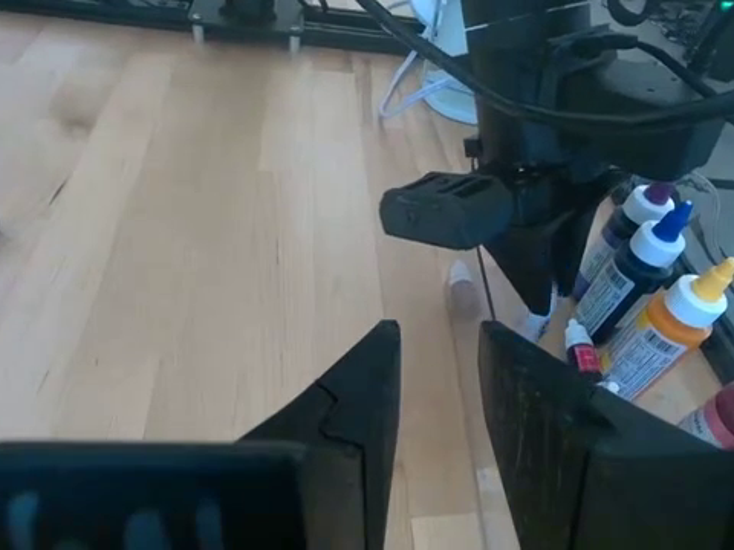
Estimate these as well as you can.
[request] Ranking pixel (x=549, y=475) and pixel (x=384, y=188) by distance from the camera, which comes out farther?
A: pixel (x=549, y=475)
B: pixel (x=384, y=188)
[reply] B
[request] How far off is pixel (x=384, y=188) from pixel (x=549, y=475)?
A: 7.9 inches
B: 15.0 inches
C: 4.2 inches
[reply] B
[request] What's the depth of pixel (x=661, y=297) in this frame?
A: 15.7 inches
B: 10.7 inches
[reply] B
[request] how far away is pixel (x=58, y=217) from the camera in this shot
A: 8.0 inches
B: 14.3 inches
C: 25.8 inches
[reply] B
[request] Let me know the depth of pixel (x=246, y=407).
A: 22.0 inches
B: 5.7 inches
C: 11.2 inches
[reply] C
